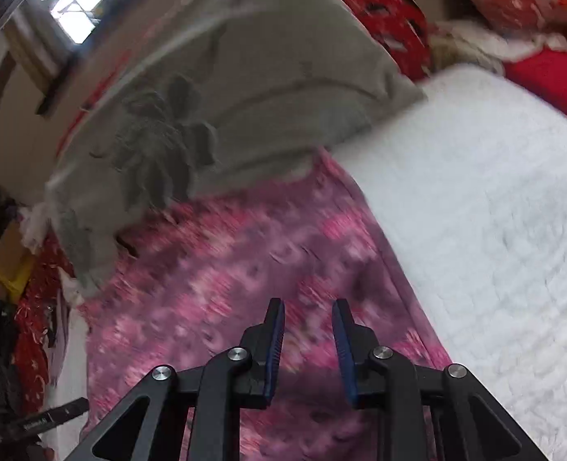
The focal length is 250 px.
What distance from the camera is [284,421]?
0.12 m

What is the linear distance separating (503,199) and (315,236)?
14.6 cm

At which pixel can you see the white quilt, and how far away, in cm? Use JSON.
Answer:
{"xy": [504, 213], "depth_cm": 12.5}

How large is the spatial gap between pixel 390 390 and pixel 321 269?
0.10m

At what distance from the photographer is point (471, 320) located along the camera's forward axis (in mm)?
106

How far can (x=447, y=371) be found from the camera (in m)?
0.06

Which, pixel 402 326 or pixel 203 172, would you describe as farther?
pixel 203 172

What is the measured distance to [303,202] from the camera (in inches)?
8.41

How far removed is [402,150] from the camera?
21.4 cm

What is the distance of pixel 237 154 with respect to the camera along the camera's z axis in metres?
0.24

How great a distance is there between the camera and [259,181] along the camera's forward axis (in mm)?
250

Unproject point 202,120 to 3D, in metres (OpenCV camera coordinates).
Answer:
(-0.082, -0.110, 0.228)

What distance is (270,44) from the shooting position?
187 millimetres

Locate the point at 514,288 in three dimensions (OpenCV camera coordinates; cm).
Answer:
(13.4, 3.3, 9.8)

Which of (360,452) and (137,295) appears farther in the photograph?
(137,295)

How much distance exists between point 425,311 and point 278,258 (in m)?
0.11

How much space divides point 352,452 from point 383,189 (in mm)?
190
